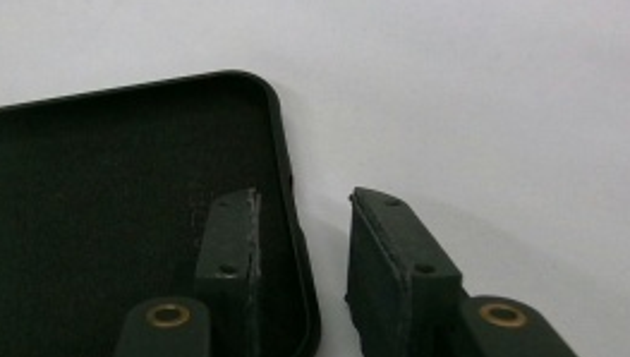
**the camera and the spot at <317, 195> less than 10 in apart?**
yes

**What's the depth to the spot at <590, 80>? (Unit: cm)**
14.3

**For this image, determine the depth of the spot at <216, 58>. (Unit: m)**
0.150

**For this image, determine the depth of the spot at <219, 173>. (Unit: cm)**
12.8

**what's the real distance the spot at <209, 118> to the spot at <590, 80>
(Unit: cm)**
9.9

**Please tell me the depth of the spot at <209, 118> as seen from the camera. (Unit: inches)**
5.4

